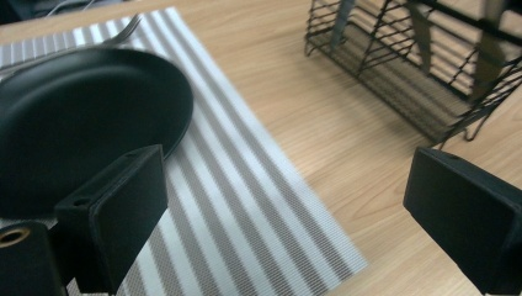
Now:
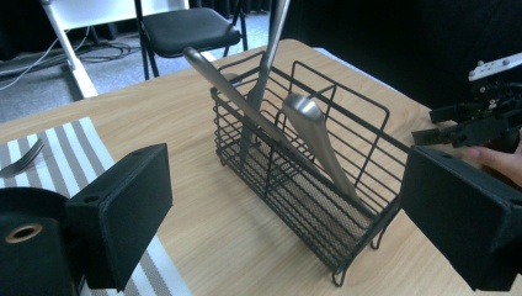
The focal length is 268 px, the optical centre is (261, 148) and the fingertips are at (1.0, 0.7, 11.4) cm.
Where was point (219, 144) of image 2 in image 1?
[310, 31]
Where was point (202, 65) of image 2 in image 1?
out of view
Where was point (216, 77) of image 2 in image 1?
out of view
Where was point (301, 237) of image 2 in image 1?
[401, 115]
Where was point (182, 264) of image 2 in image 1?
[271, 128]
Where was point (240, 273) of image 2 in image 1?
[329, 141]
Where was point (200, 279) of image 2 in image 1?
[290, 141]
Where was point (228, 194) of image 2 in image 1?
[313, 79]
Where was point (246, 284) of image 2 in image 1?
[333, 151]
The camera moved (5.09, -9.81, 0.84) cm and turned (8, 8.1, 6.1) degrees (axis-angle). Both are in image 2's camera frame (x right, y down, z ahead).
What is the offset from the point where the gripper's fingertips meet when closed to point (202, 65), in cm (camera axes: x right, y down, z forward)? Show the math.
In image 1: out of view, so can't triangulate
Depth by eye ≈ 14.4 cm
Right of the camera = (x − centre x) × depth / focal length = (202 − 261) × 14.4 / 268 = -3.2 cm
Down from the camera = (y − centre y) × depth / focal length = (65 − 148) × 14.4 / 268 = -4.5 cm
From the fingertips = (right, down, depth) − fingertips = (-3.2, -4.5, 14.4) − (1.0, 0.7, 11.4) = (-4.2, -5.2, 3.0) cm
Would closing now pinch that exact spot? no
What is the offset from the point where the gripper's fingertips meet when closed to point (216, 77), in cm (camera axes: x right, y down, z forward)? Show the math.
In image 1: out of view, so can't triangulate
Depth by eye ≈ 15.4 cm
Right of the camera = (x − centre x) × depth / focal length = (216 − 261) × 15.4 / 268 = -2.6 cm
Down from the camera = (y − centre y) × depth / focal length = (77 − 148) × 15.4 / 268 = -4.1 cm
From the fingertips = (right, down, depth) − fingertips = (-2.6, -4.1, 15.4) − (1.0, 0.7, 11.4) = (-3.6, -4.8, 4.0) cm
Would closing now pinch that exact spot? no
